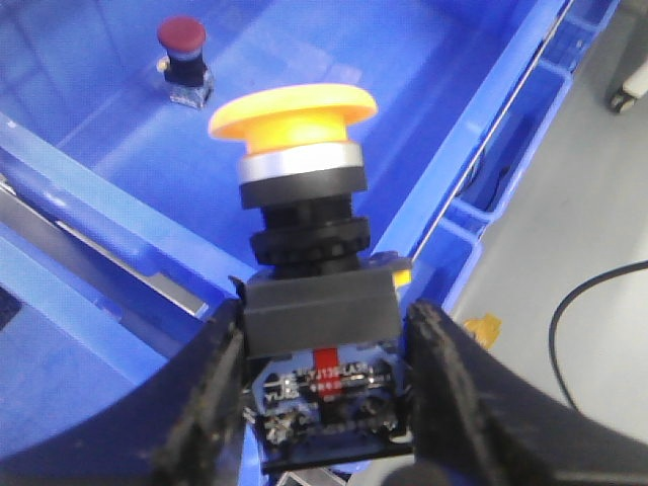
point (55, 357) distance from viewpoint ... 359 mm
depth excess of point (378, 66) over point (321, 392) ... 399 mm
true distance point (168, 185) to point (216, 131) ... 337 mm
